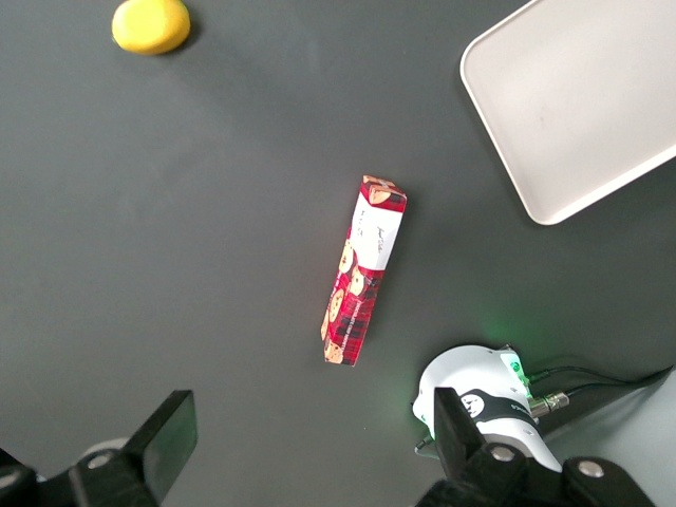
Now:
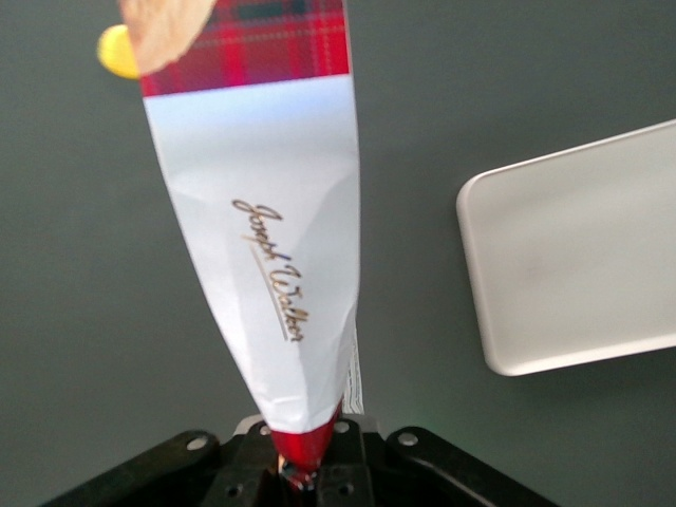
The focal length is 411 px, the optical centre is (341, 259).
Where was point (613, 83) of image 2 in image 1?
out of view
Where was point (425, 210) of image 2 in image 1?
[430, 95]
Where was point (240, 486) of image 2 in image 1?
on the gripper
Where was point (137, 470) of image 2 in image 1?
on the gripper
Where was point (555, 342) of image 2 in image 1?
[580, 186]
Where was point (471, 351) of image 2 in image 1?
[506, 218]
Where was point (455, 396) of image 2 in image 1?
[503, 266]
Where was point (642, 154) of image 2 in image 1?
out of view
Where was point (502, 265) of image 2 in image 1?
[513, 126]
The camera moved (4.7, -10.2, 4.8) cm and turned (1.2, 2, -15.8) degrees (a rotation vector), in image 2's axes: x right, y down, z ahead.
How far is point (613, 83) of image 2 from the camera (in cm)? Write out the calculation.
Match in image 1: out of view, so can't triangulate
Depth by eye ≈ 40.9 cm
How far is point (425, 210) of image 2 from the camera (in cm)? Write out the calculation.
Match in image 1: (430, 95)
Lens distortion: small
Without the rotation = (430, 95) rotated by (-1.2, -2, 15.8) degrees = (454, 134)
Parallax in y = 134 - 210 = -76 px
Pixels from centre = 134 - 259 = -125 px
Depth = (focal length * move down - pixels from centre * move ahead) / parallax = (411 * (-10.2) - (-125) * 4.8) / (-76) = (-4192.2 - (-600)) / (-76) = -3592.2 / (-76) = 47.3 cm
